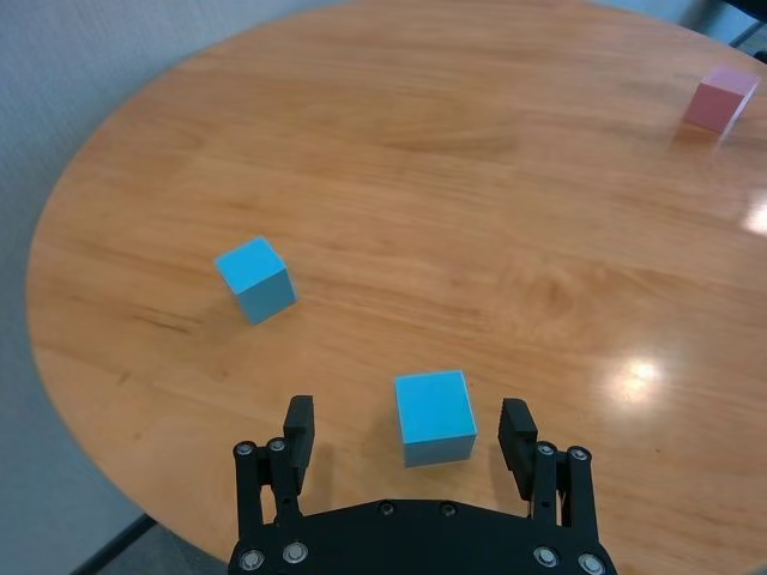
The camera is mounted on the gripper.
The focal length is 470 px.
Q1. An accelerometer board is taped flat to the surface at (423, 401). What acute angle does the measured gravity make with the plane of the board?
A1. 89 degrees

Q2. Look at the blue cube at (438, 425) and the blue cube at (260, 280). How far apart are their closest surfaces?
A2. 88 mm

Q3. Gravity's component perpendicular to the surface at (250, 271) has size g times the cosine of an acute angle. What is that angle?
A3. 1 degree

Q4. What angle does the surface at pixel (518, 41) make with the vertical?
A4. 90 degrees

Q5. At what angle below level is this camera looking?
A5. 51 degrees

